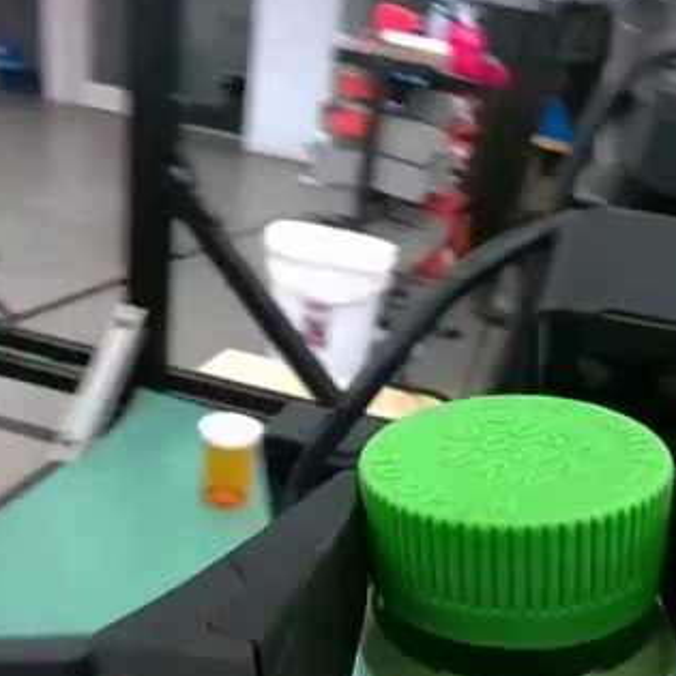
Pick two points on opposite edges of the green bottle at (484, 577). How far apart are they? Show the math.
Physical size ≈ 3.7 cm
Opposite edges: (375, 579), (658, 576)
Size in the image = sqrt((658 - 375)^2 + (579 - 576)^2) = 283 px
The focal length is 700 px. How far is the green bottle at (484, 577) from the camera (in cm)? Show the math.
Depth = focal length * physical size / size in the image = 700 * 3.7 / 283 = 9.2 cm
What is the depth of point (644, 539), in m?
0.085
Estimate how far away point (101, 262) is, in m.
3.373
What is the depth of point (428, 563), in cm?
8.5
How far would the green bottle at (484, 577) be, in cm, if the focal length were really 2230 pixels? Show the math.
Depth = focal length * physical size / size in the image = 2230 * 3.7 / 283 = 29.2 cm
